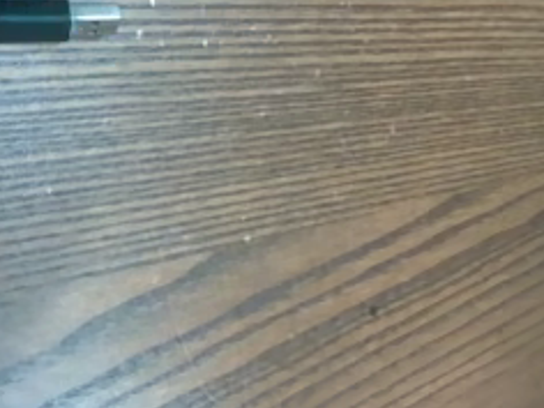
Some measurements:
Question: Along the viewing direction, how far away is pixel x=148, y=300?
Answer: Looks like 24.4 cm.

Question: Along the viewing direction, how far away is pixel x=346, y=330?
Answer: Looks like 28.2 cm.

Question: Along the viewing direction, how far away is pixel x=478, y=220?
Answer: Looks like 30.7 cm.

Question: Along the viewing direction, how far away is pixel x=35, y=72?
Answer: Looks like 21.9 cm.

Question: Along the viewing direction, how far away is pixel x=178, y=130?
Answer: Looks like 24.0 cm.

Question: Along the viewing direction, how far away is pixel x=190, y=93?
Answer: Looks like 24.0 cm.

